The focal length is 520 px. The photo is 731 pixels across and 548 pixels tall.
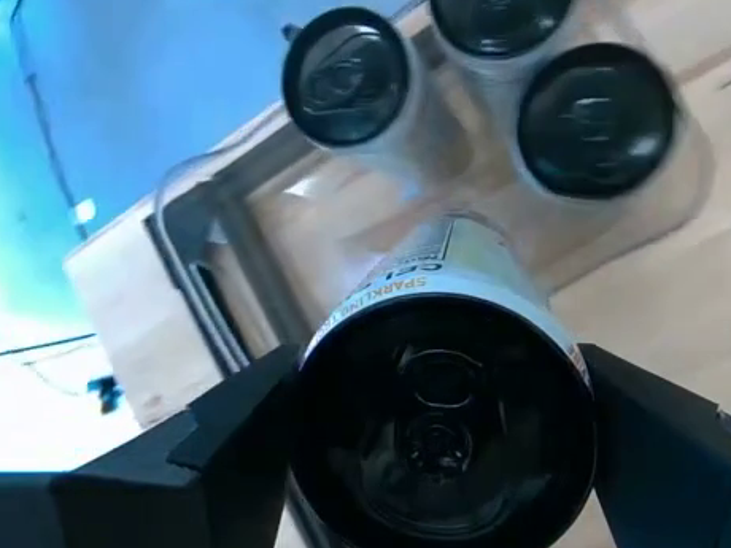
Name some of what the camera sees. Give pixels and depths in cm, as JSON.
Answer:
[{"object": "soda can", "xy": [439, 293], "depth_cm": 8.1}]

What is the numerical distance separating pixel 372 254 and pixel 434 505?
296mm

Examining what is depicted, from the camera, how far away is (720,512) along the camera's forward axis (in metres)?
0.060

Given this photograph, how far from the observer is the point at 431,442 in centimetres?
8.5

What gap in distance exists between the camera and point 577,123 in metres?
0.179

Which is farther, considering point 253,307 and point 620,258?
point 253,307

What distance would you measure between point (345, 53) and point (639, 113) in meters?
0.114

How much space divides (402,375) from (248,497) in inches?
1.17

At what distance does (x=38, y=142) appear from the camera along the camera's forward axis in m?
1.504

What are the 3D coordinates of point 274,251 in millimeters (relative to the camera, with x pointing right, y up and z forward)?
(-70, 17, 406)

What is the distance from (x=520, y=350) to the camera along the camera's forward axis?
82 millimetres

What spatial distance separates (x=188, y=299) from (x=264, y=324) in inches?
2.65

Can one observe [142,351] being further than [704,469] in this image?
Yes

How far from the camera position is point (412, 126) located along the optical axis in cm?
21.1

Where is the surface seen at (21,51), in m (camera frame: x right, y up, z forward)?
(-0.968, 0.628, 1.509)

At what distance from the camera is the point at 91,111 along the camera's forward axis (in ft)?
4.689

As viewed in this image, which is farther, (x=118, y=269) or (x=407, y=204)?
(x=118, y=269)

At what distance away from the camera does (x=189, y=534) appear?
0.058 m
